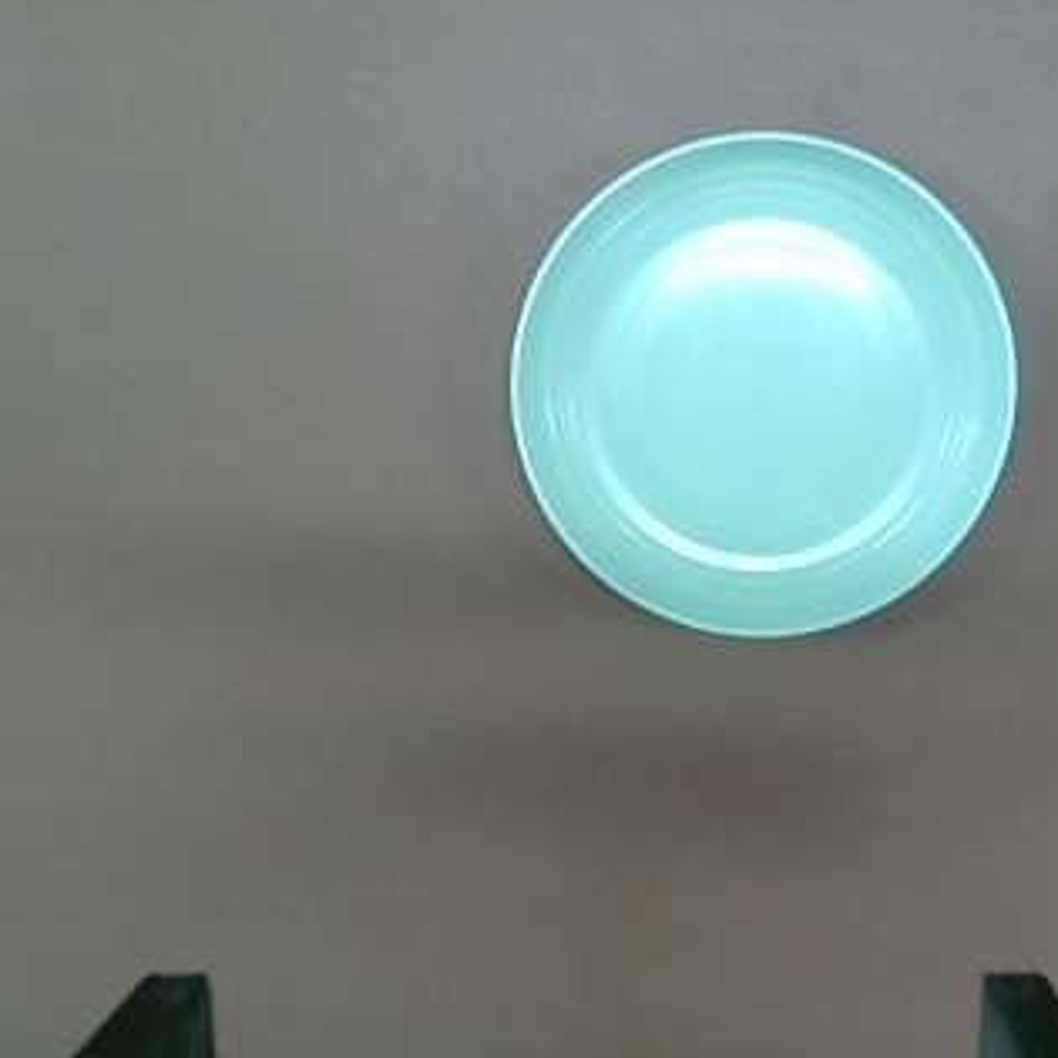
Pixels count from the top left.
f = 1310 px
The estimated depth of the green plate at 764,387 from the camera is 0.53 m.
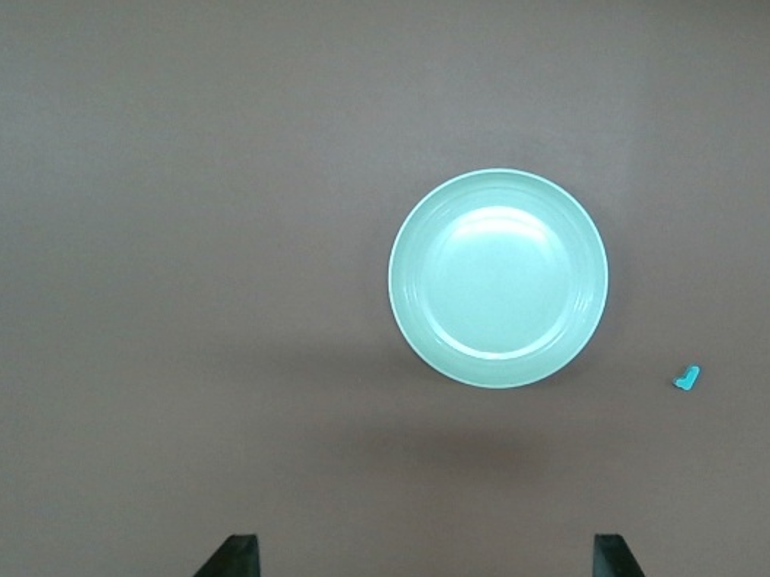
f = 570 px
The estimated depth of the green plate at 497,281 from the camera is 0.53 m.
